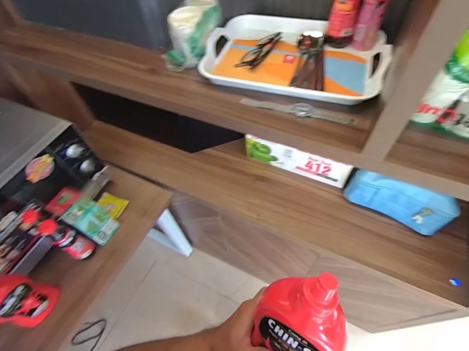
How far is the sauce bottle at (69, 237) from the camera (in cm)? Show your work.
Edge pixels: (41, 221), (91, 255)
Actual size ~ 16.5 cm
Apparent size = sqrt((91 - 41)**2 + (255 - 221)**2) = 60 px
Focal length ~ 260 px
Distance = focal length * actual size / apparent size = 260 * 16.5 / 60 = 71.5 cm
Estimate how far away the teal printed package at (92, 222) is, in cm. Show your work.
Edge pixels: (70, 206), (113, 234)
Actual size ~ 14.8 cm
Apparent size = sqrt((113 - 70)**2 + (234 - 206)**2) = 51 px
Distance = focal length * actual size / apparent size = 260 * 14.8 / 51 = 75.5 cm
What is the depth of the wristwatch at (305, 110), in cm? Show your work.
Edge pixels: (240, 100), (356, 119)
Actual size ~ 22.0 cm
Apparent size = sqrt((356 - 240)**2 + (119 - 100)**2) = 118 px
Distance = focal length * actual size / apparent size = 260 * 22.0 / 118 = 48.5 cm
